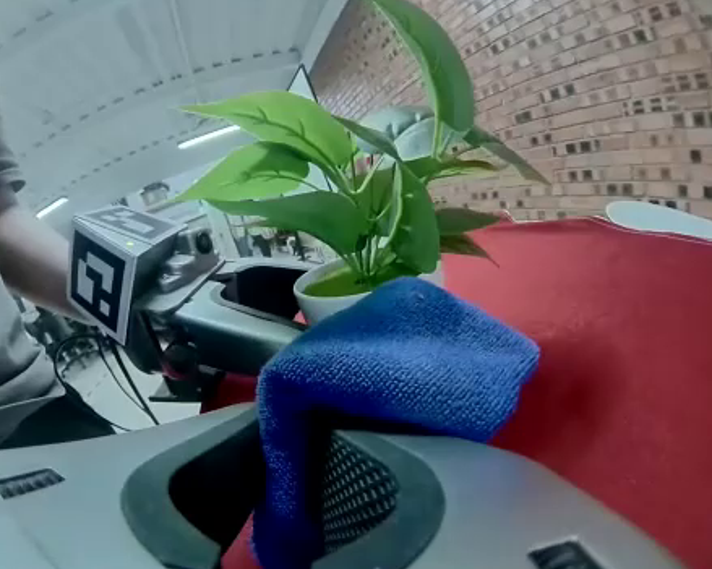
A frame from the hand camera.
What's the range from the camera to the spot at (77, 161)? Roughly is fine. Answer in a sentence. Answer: Its depth is about 2.1 m.
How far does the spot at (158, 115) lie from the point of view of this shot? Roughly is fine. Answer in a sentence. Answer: The camera is 2.5 m from the spot at (158, 115).
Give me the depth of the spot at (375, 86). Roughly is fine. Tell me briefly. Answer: Roughly 1.9 m from the viewpoint.
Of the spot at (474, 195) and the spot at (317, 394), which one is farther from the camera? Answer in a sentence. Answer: The more distant is the spot at (474, 195).
